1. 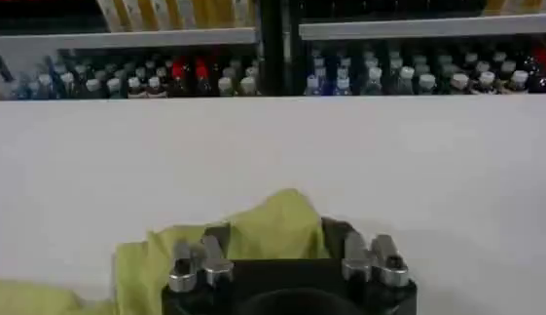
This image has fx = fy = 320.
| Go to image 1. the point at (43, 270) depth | 21.6 cm |
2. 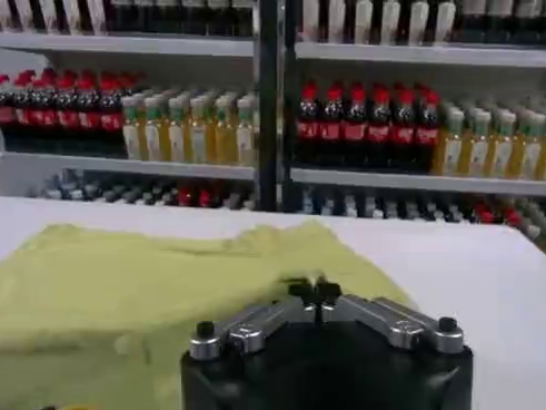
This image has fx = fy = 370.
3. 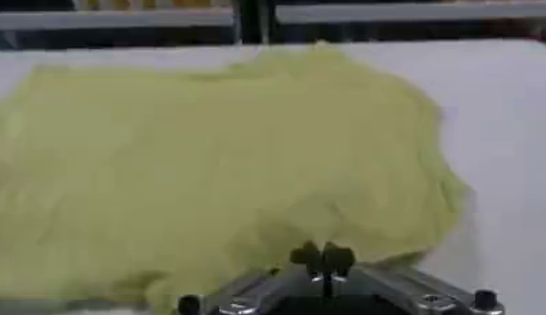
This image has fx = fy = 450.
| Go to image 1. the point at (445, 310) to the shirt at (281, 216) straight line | 11.7 cm |
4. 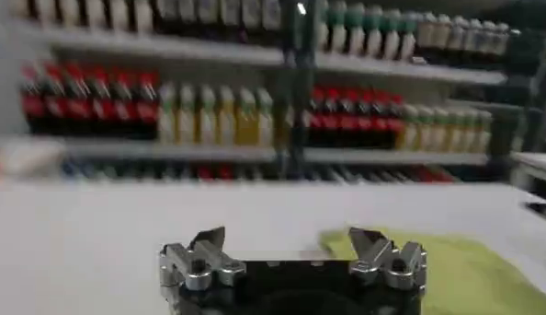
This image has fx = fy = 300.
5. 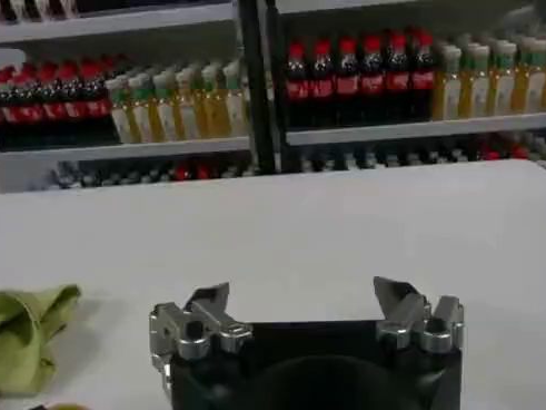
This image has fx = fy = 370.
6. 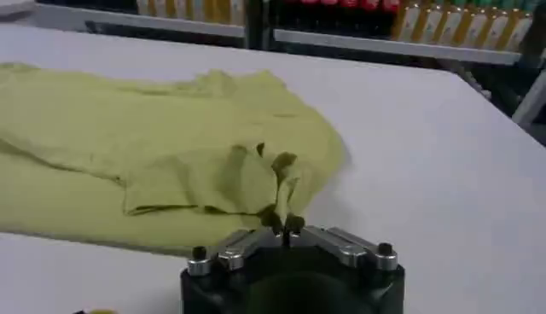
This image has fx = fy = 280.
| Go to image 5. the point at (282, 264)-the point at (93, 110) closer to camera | The point at (282, 264) |
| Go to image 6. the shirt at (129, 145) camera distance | 30.1 cm |
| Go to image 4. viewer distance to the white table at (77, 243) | 39.9 cm |
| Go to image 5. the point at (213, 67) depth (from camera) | 112.6 cm |
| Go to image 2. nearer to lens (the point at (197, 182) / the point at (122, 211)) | The point at (122, 211) |
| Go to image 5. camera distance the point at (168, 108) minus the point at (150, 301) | 76.4 cm |
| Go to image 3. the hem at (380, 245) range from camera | 32.0 cm |
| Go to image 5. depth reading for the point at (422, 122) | 104.8 cm |
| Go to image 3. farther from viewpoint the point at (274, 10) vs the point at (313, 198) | The point at (274, 10) |
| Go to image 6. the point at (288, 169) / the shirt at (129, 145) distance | 17.5 cm |
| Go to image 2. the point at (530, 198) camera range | 122.3 cm |
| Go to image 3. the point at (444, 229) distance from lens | 33.3 cm |
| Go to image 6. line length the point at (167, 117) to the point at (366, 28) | 93.4 cm |
